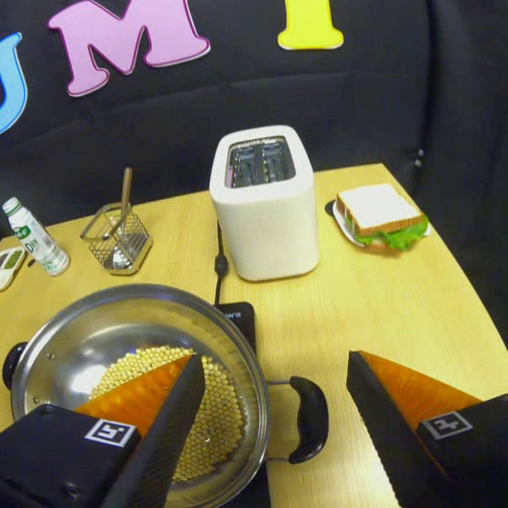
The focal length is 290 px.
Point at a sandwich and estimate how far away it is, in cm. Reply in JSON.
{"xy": [383, 218], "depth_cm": 39.3}
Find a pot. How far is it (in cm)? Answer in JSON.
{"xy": [114, 344], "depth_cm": 23.8}
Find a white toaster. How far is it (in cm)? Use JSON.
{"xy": [264, 204], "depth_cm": 31.3}
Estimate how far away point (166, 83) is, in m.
0.585
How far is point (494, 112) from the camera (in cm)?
53.9
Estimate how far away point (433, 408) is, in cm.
7.6
